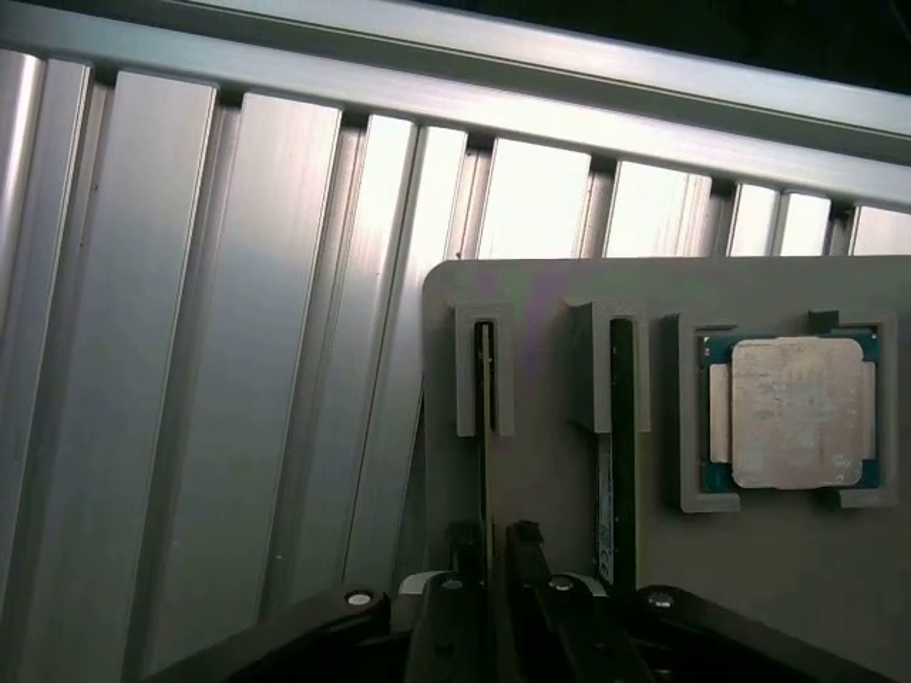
(1) Give the depth of the square silver processor chip relative to the camera. [millimetres]
Solution: Approx. 158 mm
(2) depth of the grey holder plate
[millimetres]
Solution: Approx. 171 mm
(3) need width of the square silver processor chip
[millimetres]
Solution: Approx. 41 mm
